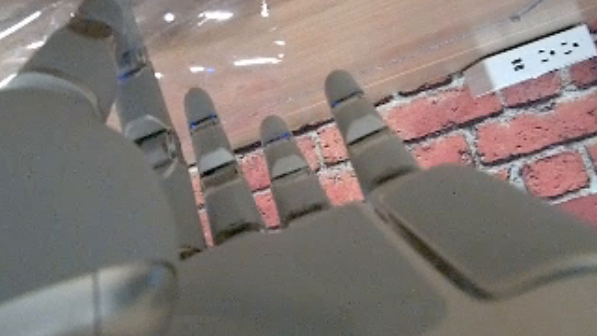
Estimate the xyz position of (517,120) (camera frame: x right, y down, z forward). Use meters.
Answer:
(0.329, -0.072, 0.758)

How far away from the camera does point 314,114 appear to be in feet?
2.13

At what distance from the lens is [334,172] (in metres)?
0.74

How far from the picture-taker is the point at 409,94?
74.7 cm

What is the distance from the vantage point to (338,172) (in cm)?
73.8

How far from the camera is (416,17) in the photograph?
0.34 meters

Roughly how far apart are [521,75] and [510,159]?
5.38 inches

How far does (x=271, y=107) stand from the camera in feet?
1.52

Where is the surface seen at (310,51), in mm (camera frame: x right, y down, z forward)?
(7, -78, 309)

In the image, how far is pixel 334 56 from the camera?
353 millimetres

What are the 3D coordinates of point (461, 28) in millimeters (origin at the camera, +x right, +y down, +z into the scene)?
(145, -121, 431)

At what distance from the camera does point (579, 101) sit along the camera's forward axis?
765 millimetres

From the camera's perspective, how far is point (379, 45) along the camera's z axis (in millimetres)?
374
